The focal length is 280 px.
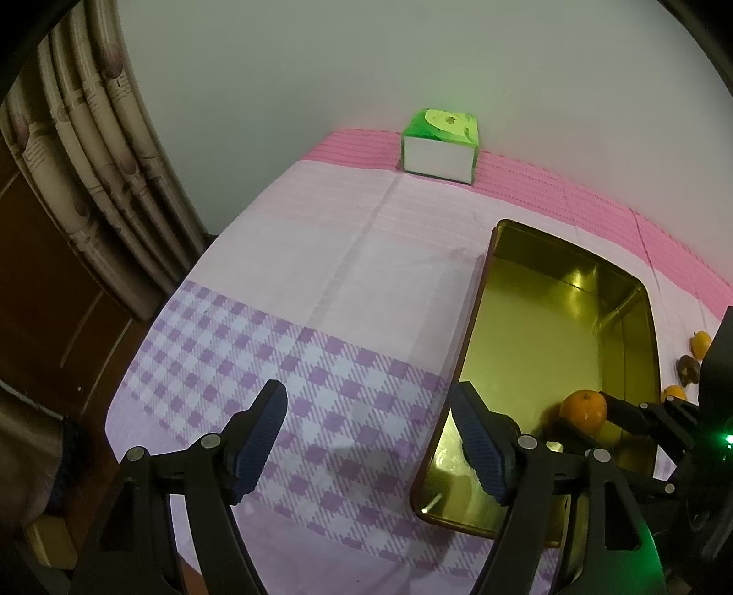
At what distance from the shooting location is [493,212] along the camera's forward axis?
296 mm

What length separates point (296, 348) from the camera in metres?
0.213

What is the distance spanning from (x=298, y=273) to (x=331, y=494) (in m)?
0.187

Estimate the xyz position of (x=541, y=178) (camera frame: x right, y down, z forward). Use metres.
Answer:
(0.270, -0.204, 0.342)

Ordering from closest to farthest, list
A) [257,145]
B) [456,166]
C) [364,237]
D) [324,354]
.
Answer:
1. [324,354]
2. [364,237]
3. [456,166]
4. [257,145]

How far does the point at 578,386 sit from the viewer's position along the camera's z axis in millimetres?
180

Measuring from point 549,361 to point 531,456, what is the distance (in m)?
0.165

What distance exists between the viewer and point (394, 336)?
0.706 feet

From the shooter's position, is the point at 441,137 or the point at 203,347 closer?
the point at 203,347

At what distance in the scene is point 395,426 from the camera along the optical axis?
17.9cm

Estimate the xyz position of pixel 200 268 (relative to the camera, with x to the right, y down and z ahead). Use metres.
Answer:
(-0.183, -0.045, 0.269)

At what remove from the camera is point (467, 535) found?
0.133m

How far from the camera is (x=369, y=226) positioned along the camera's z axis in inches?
11.20

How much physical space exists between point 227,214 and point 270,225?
0.651 meters

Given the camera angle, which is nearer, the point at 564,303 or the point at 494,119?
the point at 564,303

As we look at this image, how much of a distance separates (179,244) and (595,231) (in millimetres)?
1152

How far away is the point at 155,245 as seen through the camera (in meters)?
0.746
